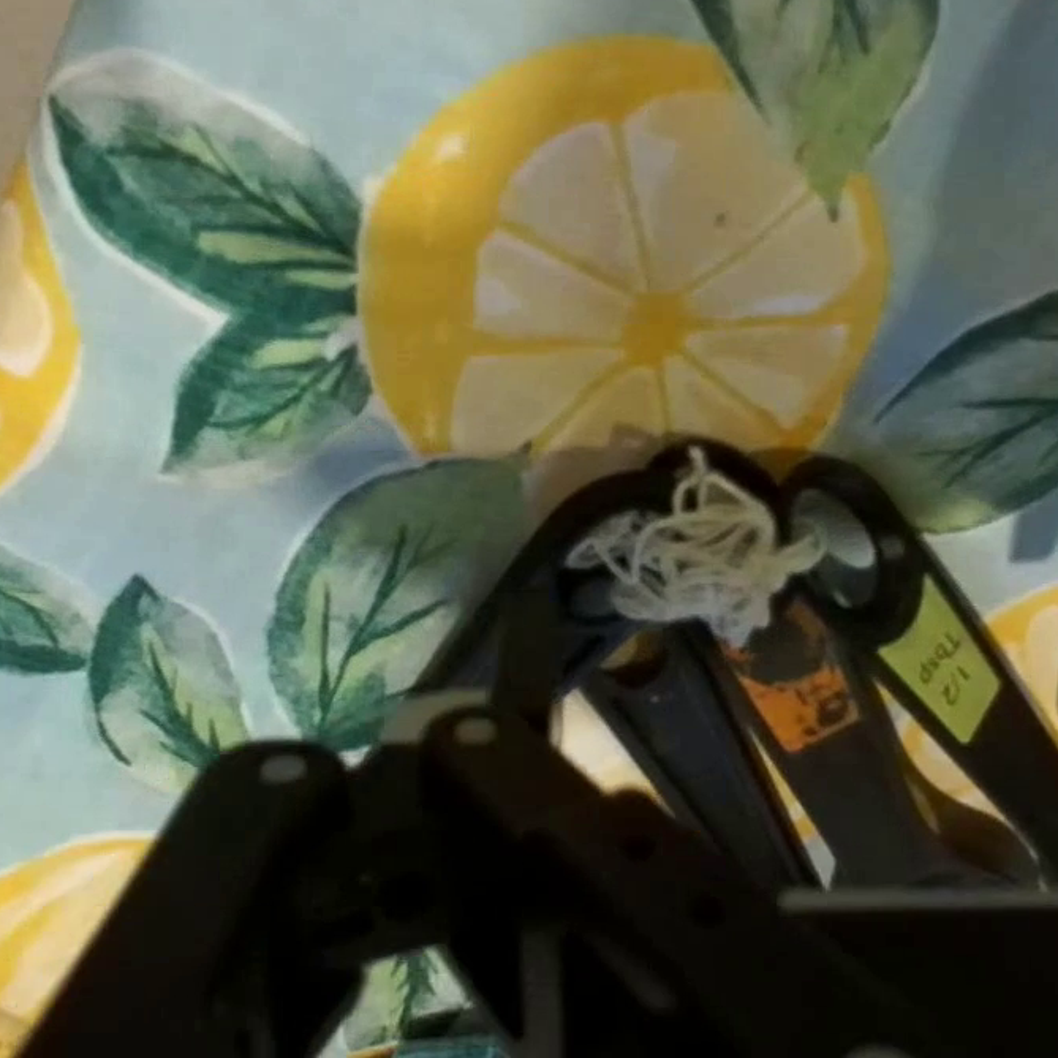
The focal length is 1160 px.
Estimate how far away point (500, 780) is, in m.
0.11
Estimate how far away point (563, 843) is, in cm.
9.4
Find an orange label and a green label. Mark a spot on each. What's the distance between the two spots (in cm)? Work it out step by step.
Orange label: pixel (785, 665), depth ≈ 18.5 cm
Green label: pixel (933, 657), depth ≈ 18.6 cm
Gap in the image plane ≈ 2.4 cm
Depth gap = 18.6 − 18.5 = 0.1 cm
Straight-line distance = √(gap in the image plane² + depth gap²) = √(2.4² + 0.1²) = 2.4 cm
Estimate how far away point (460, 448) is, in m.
0.17
